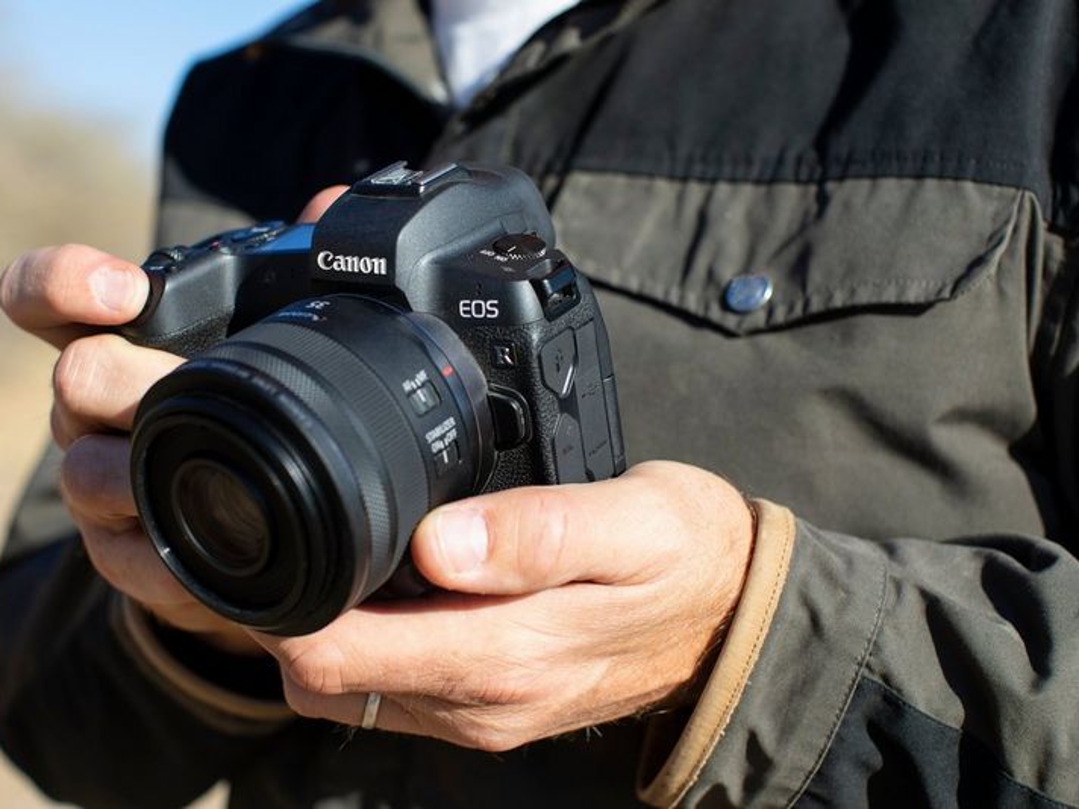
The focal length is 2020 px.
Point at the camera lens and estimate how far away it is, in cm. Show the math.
Location: (308, 456)
Edge pixels: (162, 556), (466, 350)
Span in the image = √((466 - 162)² + (556 - 350)²) = 367 px
Real span ≈ 8.4 cm
Depth = focal length · real span / span in the image = 2020 · 8.4 / 367 = 46.2 cm
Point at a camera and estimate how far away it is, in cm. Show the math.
Location: (362, 390)
Edge pixels: (144, 526), (562, 258)
Span in the image = √((562 - 144)² + (526 - 258)²) = 497 px
Real span ≈ 11.9 cm
Depth = focal length · real span / span in the image = 2020 · 11.9 / 497 = 48.4 cm
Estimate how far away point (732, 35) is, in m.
0.591
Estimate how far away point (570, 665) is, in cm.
49.1
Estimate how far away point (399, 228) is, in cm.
49.6
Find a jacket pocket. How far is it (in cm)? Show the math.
Location: (785, 244)
Edge pixels: (558, 235), (1003, 244)
Span in the image = √((1003 - 558)² + (244 - 235)²) = 445 px
Real span ≈ 12.4 cm
Depth = focal length · real span / span in the image = 2020 · 12.4 / 445 = 56.3 cm
